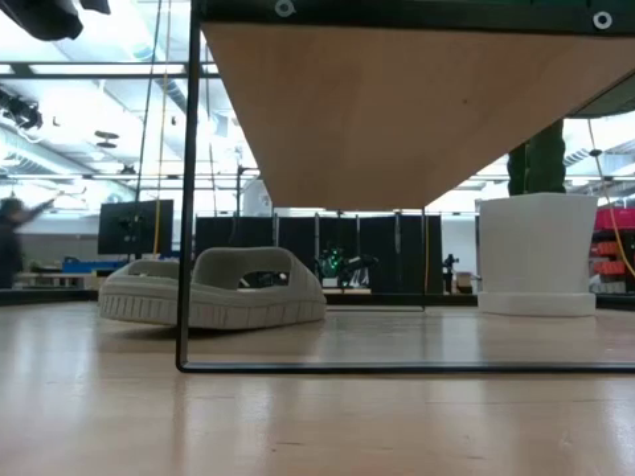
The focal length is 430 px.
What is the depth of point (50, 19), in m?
0.43
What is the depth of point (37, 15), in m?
0.41
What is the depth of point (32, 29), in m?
0.44
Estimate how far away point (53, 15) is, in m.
0.42
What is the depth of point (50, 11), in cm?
41.8
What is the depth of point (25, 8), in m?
0.40
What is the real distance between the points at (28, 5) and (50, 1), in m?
0.02
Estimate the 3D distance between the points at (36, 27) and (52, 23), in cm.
1.6
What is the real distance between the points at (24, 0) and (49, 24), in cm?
3.4
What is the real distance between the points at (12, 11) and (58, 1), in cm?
4.5
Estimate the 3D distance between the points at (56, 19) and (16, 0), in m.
0.04
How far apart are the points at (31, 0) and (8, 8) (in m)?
0.04
